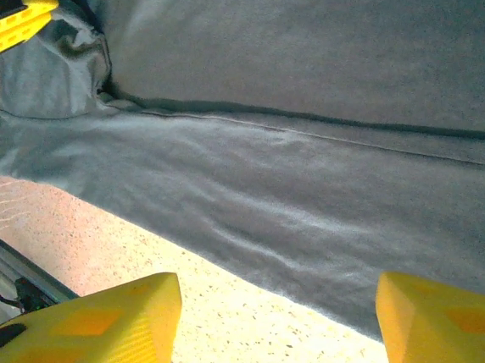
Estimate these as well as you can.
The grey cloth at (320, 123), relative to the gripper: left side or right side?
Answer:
The lateral correction needed for the grey cloth at (320, 123) is to the right.
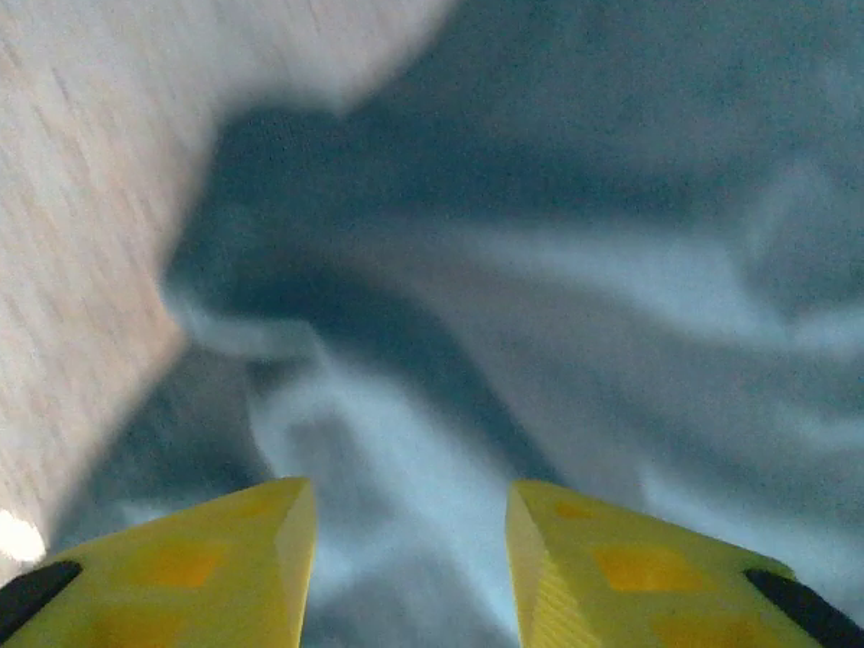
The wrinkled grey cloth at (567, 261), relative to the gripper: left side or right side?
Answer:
The lateral correction needed for the wrinkled grey cloth at (567, 261) is to the right.
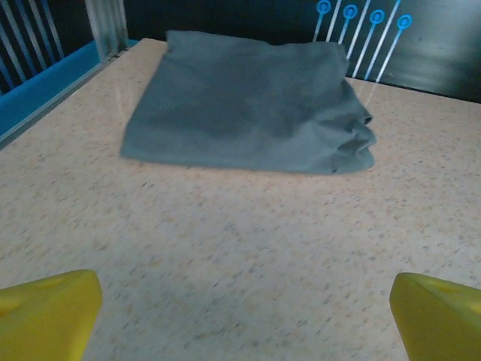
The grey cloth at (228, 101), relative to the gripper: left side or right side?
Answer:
The lateral correction needed for the grey cloth at (228, 101) is to the left.
